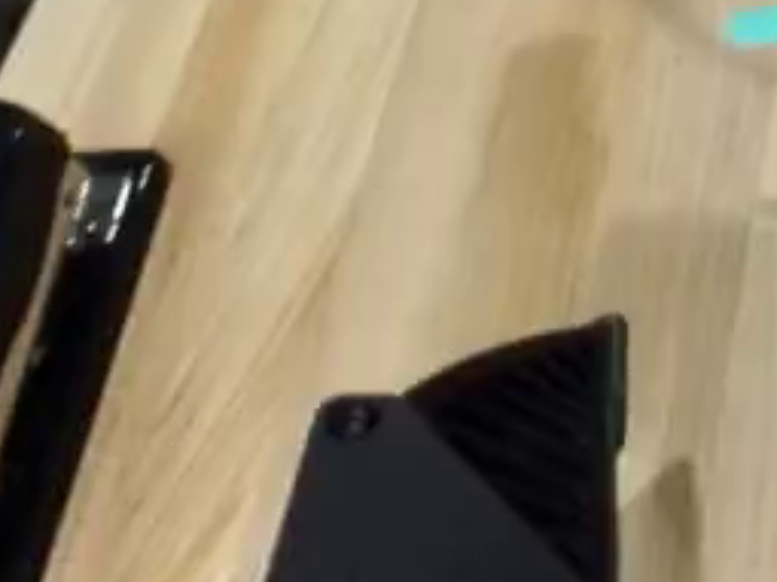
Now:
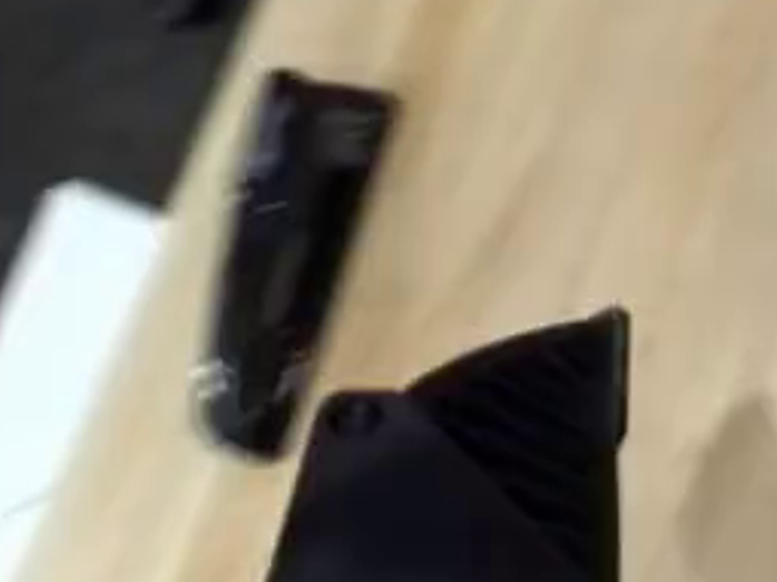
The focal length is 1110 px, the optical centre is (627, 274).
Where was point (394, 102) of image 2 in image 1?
[161, 164]
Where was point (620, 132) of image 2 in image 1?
[465, 137]
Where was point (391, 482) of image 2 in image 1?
on the gripper
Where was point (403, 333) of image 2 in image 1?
[188, 452]
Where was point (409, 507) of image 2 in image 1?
on the gripper
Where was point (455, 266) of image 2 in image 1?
[257, 349]
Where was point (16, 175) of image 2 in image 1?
out of view
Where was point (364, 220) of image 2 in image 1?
[127, 317]
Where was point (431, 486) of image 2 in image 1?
on the gripper
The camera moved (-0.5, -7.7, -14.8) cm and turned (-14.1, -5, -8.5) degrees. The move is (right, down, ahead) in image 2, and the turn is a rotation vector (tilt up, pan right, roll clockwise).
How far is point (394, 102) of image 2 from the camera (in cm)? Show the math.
In image 1: (161, 164)
Lens distortion: small
Without the rotation = (161, 164) rotated by (14.1, 5, 8.5) degrees = (288, -180)
Parallax in y = -180 - 102 = -282 px
Pixels from centre = -180 - 274 = -454 px
Depth = (focal length · move down - pixels from centre · move ahead) / parallax = (1110 · (-7.7) - (-454) · (-14.8)) / (-282) = (-8547 - 6719.2) / (-282) = -15266.2 / (-282) = 54.1 cm
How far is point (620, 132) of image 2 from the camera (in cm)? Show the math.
In image 1: (465, 137)
Lens distortion: small
Without the rotation = (465, 137) rotated by (14.1, 5, 8.5) degrees = (600, -169)
Parallax in y = -169 - 132 = -301 px
Pixels from centre = -169 - 274 = -443 px
Depth = (focal length · move down - pixels from centre · move ahead) / parallax = (1110 · (-7.7) - (-443) · (-14.8)) / (-301) = (-8547 - 6556.4) / (-301) = -15103.4 / (-301) = 50.2 cm
